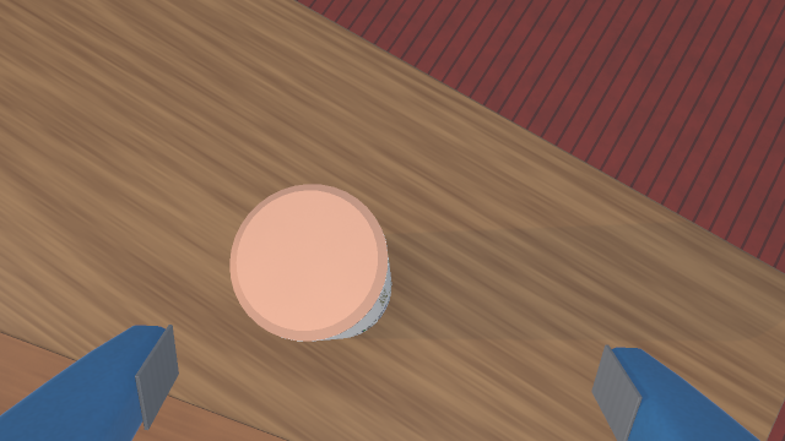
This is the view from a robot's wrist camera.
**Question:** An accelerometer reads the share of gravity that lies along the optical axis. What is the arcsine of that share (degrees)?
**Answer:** Approx. 77 degrees

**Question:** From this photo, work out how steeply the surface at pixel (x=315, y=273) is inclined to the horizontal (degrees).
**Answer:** Approx. 0 degrees

